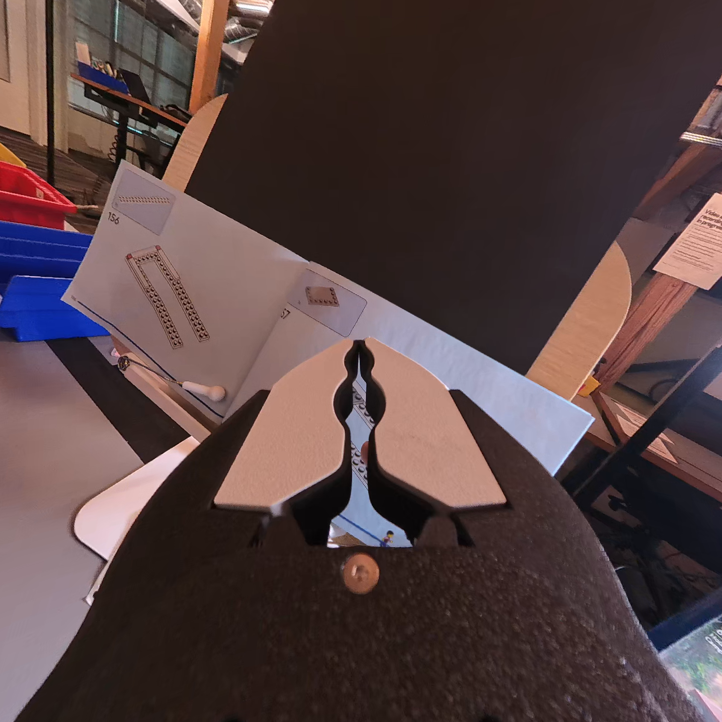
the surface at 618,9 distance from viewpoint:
0.159 metres
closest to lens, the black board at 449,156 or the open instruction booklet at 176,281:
the black board
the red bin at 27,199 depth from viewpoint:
0.535 metres
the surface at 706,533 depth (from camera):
1.242 metres
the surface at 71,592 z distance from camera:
0.228 metres
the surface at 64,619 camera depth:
0.216 metres
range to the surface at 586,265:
0.156 metres
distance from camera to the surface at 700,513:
1.206 metres
